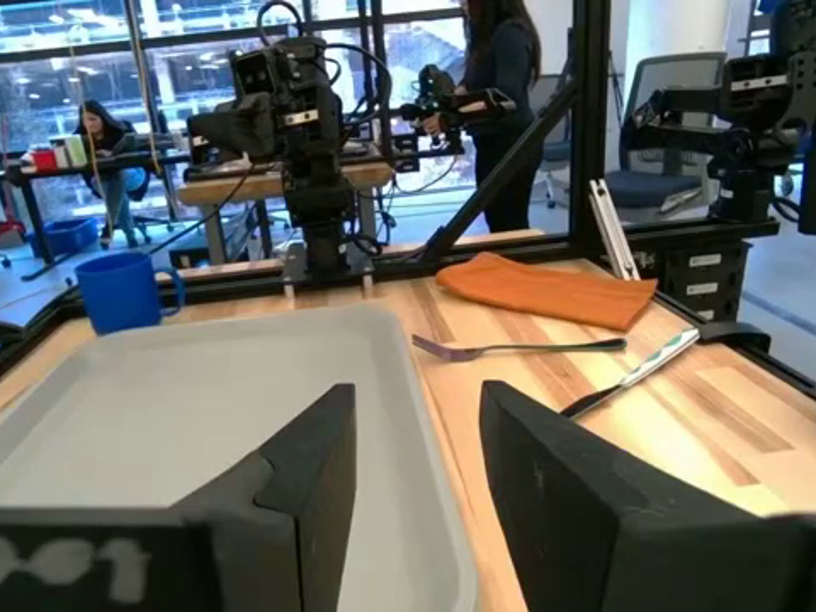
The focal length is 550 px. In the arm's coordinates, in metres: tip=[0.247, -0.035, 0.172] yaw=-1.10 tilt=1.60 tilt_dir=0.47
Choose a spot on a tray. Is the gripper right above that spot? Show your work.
Tray: at (165, 424)
Where the gripper would land: below the image
Error right in the image ≈ -0.205 m
Error up in the image ≈ 0.315 m
Image right, in the arm's axes = (cos(yaw), sin(yaw)) = (cos(-1.10), sin(-1.10)) = (0.454, -0.891)
Image up, in the arm's axes = (-sin(yaw), cos(yaw)) = (0.891, 0.454)
Move = error right × image right + error up × image up = -0.205 × (0.454, -0.891) + 0.315 × (0.891, 0.454) = (0.188, 0.326) m
Target = tip + move = (0.247, -0.035) + (0.188, 0.326) = (0.435, 0.291) m
Distance to move = √(0.188² + 0.326²) = 0.376 m
Lined up (within 0.02 m)? 0.376 ≥ 0.02, so no
